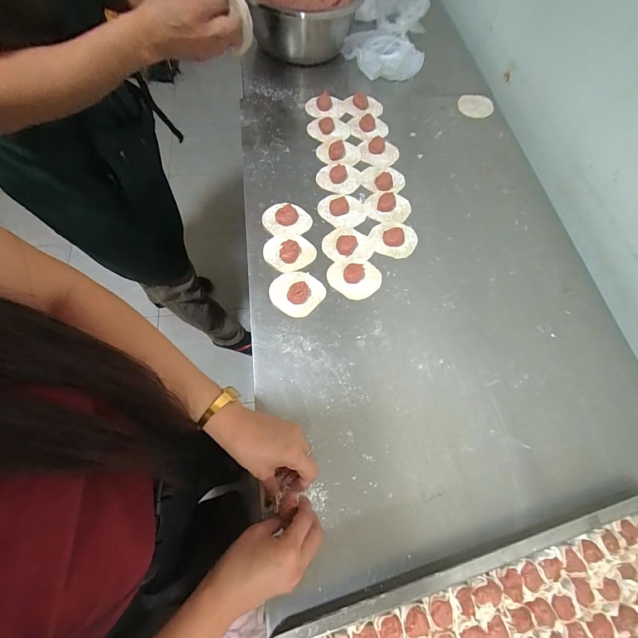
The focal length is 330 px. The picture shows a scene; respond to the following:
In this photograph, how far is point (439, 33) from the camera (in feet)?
2.55

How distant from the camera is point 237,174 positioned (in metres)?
1.73

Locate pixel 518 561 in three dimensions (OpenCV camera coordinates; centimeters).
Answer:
(22.7, 27.6, 37.5)

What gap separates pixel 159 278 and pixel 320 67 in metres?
0.67

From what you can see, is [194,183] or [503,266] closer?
[503,266]

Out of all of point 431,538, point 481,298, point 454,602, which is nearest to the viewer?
point 454,602

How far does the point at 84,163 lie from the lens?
0.58 m

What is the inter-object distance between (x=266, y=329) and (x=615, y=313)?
0.62m

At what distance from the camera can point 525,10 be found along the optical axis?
2.334 ft

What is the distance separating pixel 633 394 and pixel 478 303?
0.26 metres

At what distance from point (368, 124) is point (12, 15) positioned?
1.873 ft

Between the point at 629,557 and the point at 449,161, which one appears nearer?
the point at 629,557

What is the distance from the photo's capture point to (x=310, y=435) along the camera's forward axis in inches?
17.75

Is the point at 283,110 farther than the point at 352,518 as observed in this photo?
Yes

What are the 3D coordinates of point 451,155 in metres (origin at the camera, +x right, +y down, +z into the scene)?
(0.275, -0.338, 0.684)

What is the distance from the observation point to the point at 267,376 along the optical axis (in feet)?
1.58

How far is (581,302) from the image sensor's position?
56.3cm

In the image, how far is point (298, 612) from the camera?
371mm

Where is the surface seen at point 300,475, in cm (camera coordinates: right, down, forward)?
(-2.1, 17.9, 37.8)

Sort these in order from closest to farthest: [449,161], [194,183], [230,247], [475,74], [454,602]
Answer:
[454,602] < [449,161] < [475,74] < [230,247] < [194,183]

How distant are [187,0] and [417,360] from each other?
23.08 inches

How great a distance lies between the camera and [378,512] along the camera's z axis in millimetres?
416

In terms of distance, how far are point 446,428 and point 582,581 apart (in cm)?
20.7
